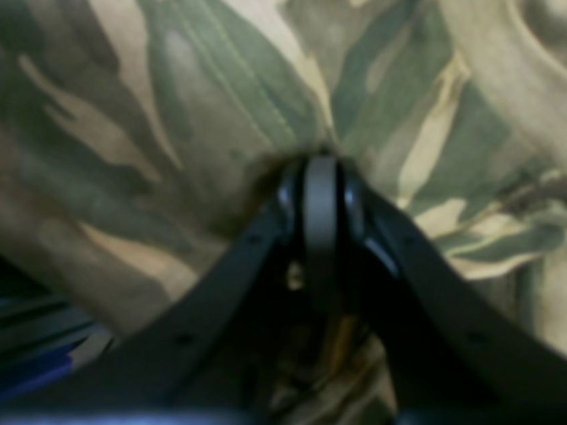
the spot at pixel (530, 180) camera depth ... 3.7 inches.
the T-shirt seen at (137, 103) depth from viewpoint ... 4.2 inches.
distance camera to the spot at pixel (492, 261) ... 3.9 inches.
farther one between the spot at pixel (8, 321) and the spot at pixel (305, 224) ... The spot at pixel (8, 321).
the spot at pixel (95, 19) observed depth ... 4.1 inches.
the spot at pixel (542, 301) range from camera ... 3.9 inches.
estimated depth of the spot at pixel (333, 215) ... 3.5 inches.
